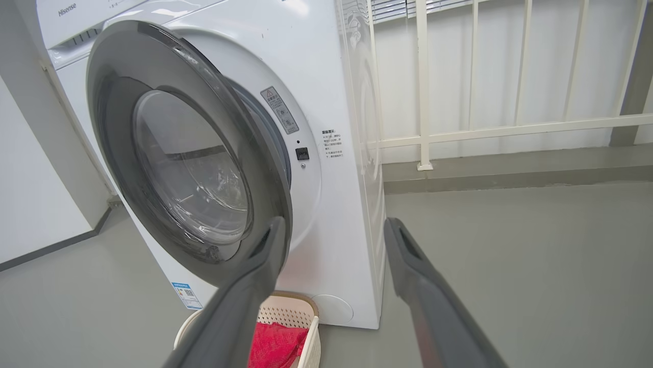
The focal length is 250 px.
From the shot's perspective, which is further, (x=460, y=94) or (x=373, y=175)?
(x=460, y=94)

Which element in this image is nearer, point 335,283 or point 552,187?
point 335,283

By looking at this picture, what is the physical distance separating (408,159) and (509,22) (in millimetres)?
742

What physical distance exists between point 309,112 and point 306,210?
0.20 m

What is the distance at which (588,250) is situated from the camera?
2.441ft

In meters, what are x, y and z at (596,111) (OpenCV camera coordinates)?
(1.268, -0.441, 1.095)

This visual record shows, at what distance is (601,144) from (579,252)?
0.88m

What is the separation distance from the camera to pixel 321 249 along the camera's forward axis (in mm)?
539

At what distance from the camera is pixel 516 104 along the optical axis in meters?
1.16

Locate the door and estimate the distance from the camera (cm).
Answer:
(194, 168), 57.5 cm

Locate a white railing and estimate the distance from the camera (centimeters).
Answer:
[509,127], 119.2 centimeters

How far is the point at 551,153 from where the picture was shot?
123.9 cm

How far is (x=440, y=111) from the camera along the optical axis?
1.29m

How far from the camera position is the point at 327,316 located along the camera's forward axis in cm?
63.9

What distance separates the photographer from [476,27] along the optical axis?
3.502ft

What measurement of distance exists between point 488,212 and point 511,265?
326mm

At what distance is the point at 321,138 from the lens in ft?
1.39

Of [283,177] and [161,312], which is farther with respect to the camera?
[161,312]

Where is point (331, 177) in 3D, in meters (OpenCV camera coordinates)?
(0.010, -0.051, 0.455)
